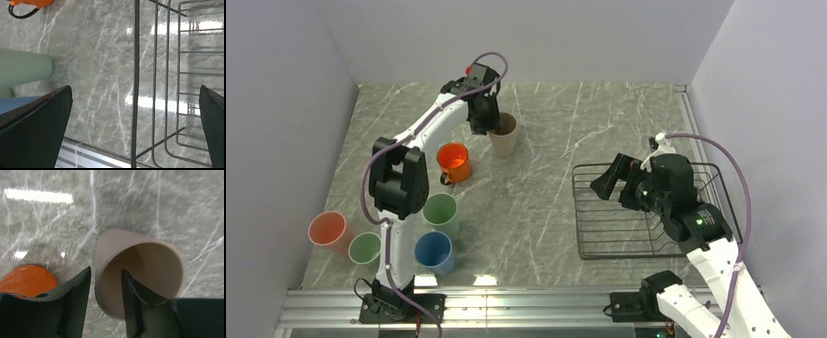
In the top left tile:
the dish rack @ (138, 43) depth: 0.26 meters
